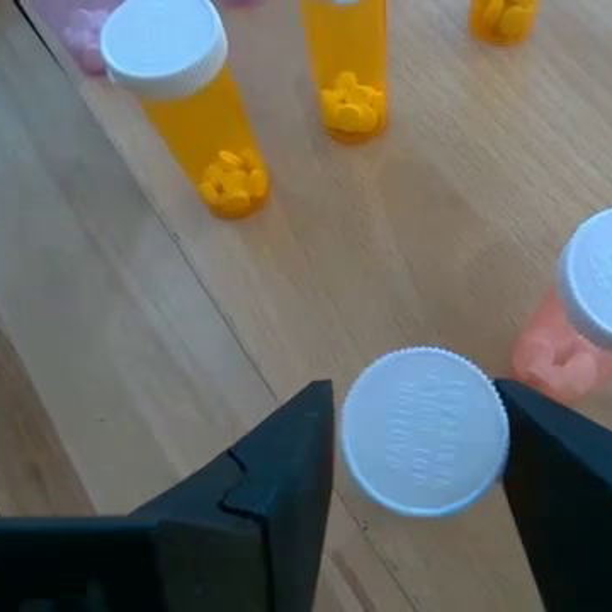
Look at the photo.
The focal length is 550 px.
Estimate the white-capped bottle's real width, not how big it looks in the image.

2.6 cm

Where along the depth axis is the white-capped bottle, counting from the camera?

8.5 cm

